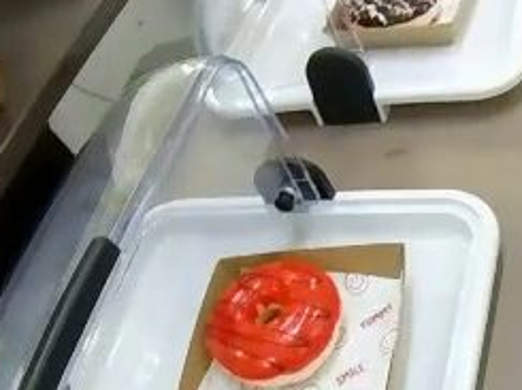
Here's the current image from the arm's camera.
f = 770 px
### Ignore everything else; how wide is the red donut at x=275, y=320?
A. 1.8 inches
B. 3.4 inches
B

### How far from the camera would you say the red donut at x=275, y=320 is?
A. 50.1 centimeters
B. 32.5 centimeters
A

